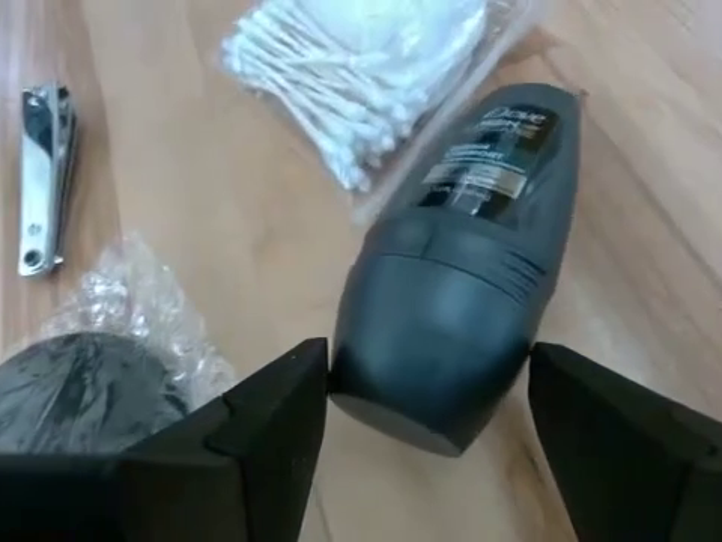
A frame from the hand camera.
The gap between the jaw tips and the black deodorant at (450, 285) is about 22 millimeters.
